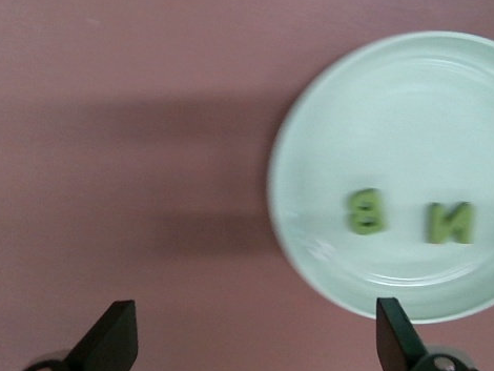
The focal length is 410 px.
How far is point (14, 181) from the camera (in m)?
0.292
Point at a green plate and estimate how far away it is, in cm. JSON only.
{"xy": [417, 112], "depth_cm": 26.9}
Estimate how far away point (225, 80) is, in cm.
27.1
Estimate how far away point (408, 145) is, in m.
0.275
